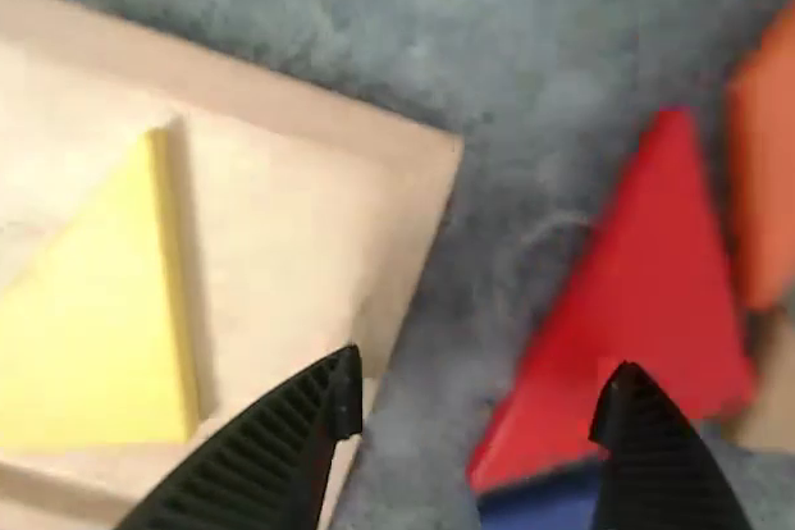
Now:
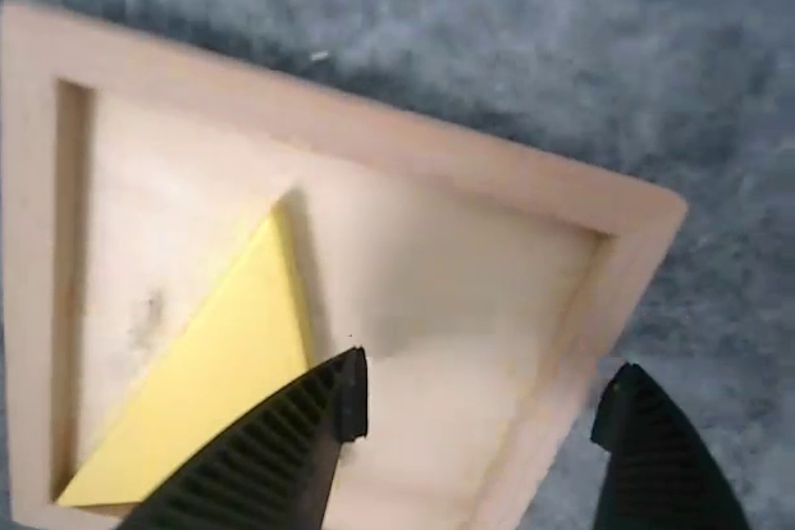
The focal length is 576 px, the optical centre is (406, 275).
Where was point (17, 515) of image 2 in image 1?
out of view
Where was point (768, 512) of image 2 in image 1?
[394, 452]
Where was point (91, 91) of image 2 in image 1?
out of view
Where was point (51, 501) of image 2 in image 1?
out of view
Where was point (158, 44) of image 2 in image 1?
out of view
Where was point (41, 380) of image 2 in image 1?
out of view
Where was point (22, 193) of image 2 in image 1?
out of view
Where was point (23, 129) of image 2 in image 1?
out of view
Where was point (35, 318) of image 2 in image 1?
out of view
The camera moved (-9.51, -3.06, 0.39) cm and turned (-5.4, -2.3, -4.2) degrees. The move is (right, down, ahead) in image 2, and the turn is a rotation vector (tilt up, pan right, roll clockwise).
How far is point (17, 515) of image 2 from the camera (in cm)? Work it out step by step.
Match in image 1: out of view, so can't triangulate
Depth by eye ~ 14.4 cm
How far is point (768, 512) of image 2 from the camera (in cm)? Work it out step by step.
Match in image 1: (394, 452)
Lens distortion: small
Corrected for the turn = (394, 452) rotated by (5.4, 2.3, 4.2) degrees = (406, 394)
Shift in x = 406 - 768 = -362 px
Pixels from centre = 406 - 406 = 0 px
Depth = (focal length * move right - pixels from centre * move ahead) / shift = (576 * (-9.51) - 0 * 0.39) / (-362) = (-5477.76 - 0) / (-362) = -5477.76 / (-362) = 15.1 cm
